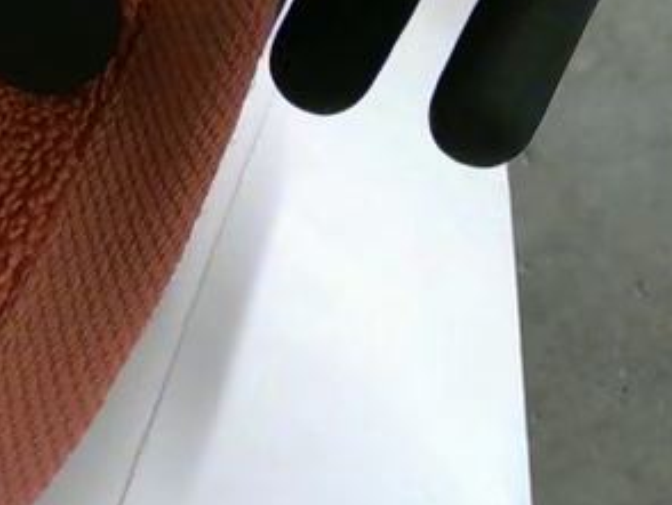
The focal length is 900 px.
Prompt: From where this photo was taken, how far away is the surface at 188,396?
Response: 219 millimetres

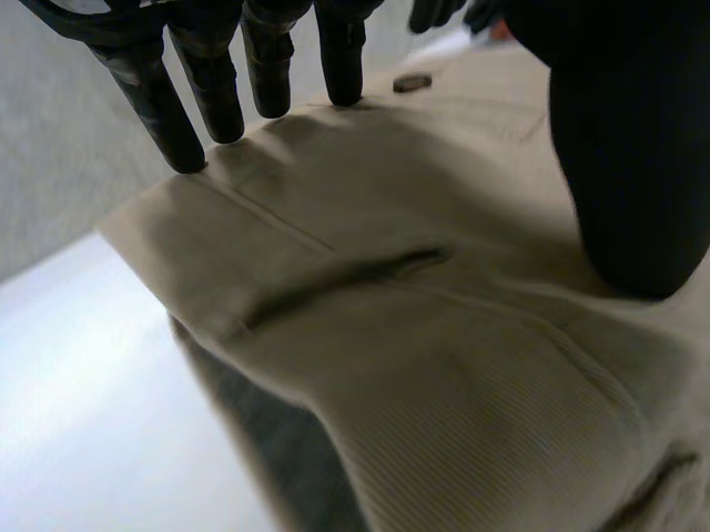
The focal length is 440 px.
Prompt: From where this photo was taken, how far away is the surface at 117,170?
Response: 562 millimetres

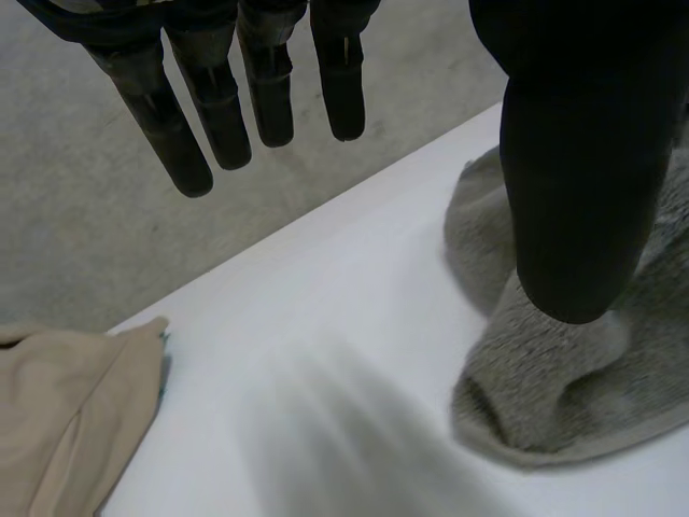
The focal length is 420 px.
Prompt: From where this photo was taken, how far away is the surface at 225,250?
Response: 699 millimetres

